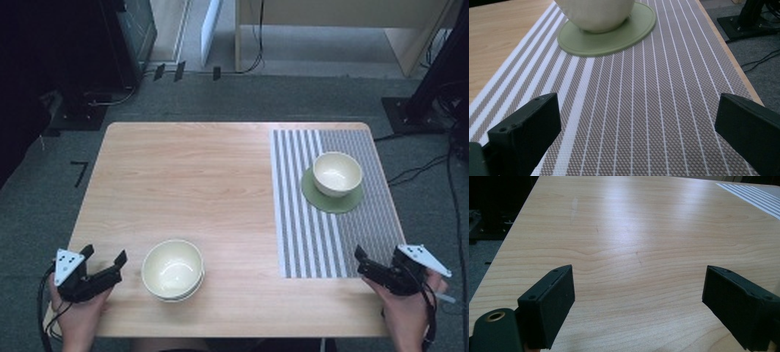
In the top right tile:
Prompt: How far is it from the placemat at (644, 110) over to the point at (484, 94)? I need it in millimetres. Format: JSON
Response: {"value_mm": 207}

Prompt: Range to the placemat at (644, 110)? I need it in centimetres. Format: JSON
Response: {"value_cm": 14.5}

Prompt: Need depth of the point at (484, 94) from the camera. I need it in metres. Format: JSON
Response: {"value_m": 0.203}

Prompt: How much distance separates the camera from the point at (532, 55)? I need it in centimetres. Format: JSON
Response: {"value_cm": 24.2}

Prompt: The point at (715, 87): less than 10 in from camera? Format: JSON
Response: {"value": true}

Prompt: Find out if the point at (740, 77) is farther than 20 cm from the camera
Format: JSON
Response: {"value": false}

